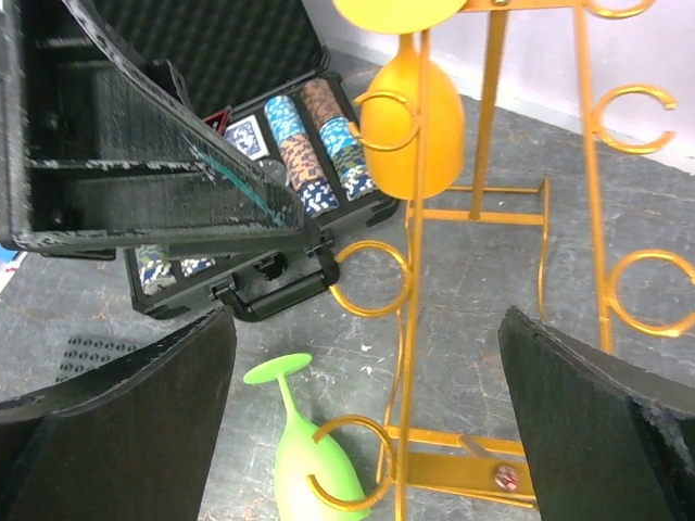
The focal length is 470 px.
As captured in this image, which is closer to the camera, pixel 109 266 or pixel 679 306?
pixel 679 306

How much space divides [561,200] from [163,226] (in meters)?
0.49

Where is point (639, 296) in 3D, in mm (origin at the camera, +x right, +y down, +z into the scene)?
(310, 39, 481)

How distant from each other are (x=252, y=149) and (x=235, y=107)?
0.08m

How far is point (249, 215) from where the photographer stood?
6.20 inches

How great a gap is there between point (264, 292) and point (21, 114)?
1.419ft

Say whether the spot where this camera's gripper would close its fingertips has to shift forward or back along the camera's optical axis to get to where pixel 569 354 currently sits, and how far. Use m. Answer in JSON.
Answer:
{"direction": "back", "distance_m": 0.051}

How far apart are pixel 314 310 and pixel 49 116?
430mm

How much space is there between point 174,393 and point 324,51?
579 mm

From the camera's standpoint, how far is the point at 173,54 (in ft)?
1.99

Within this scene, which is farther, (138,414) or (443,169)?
(443,169)

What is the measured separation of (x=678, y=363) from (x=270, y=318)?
44.3 centimetres

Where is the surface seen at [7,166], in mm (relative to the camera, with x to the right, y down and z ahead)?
(-97, -27, 138)

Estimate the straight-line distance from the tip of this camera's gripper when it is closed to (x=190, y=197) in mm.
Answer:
69

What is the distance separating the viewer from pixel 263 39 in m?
0.60

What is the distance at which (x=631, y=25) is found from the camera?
44.1cm

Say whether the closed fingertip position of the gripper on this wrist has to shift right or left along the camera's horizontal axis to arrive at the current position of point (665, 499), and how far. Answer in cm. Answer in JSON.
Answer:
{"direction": "right", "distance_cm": 3.9}

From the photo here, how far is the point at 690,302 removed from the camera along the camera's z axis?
0.47 meters

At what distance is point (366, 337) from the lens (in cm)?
53.6

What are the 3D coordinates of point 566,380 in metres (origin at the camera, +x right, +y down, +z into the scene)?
(0.046, 0.025, 0.096)

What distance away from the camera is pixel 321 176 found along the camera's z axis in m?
0.54

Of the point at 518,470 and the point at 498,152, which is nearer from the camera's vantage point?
the point at 518,470

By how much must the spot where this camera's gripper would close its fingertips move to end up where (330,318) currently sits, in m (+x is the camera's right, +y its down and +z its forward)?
(-0.026, 0.051, 0.404)

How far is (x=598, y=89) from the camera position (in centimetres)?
52.7

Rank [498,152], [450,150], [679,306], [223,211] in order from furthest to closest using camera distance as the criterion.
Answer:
[498,152] → [679,306] → [450,150] → [223,211]

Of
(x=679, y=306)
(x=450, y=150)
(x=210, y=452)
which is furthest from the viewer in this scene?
(x=679, y=306)

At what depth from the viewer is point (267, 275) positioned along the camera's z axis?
0.54 meters
